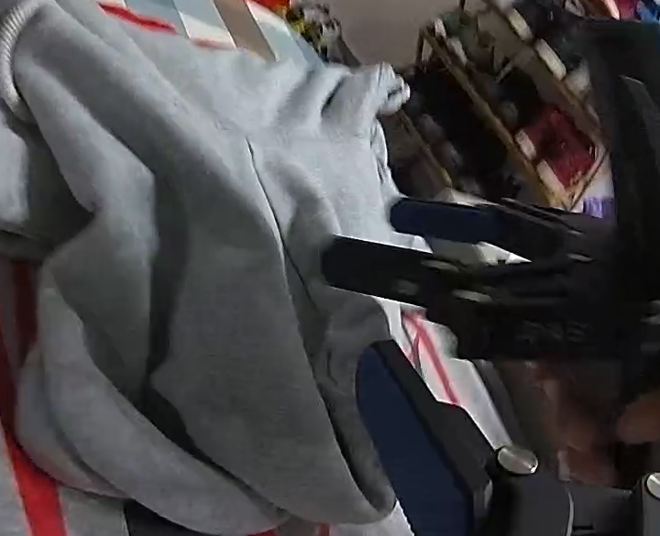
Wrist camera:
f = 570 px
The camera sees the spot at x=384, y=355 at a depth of 0.12 metres.
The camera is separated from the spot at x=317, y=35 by 1.74 metres.
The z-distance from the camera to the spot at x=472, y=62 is 1.39 metres.
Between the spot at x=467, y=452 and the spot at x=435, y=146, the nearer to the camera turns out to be the spot at x=467, y=452.
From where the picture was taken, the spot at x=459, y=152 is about 1.46 metres away.
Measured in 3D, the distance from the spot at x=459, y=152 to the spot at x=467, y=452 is 1.45 metres.
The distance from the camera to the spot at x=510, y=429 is 0.49 metres.
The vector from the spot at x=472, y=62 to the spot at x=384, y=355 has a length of 1.43 metres.
